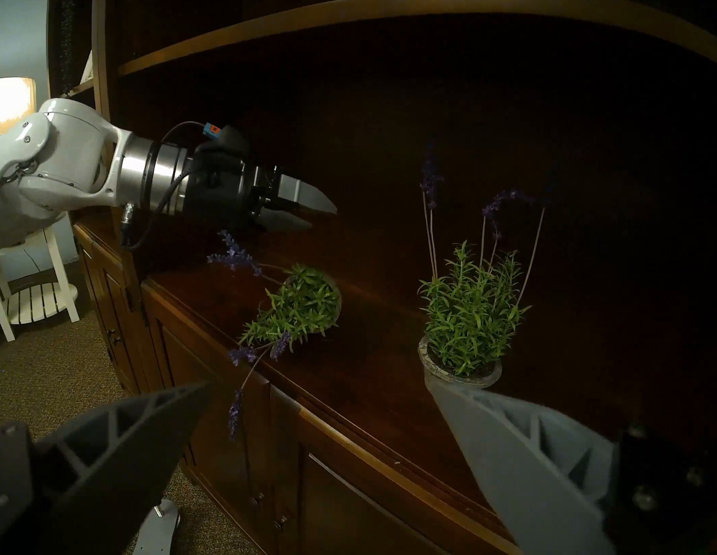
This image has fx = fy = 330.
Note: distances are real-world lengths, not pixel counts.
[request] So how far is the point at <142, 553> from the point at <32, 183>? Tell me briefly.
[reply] approx 94.3 cm
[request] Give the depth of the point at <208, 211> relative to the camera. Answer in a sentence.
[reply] I'd say 34.6 cm.
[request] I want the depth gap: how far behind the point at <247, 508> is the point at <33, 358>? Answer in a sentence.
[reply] The point at <33, 358> is farther by 64.7 cm.
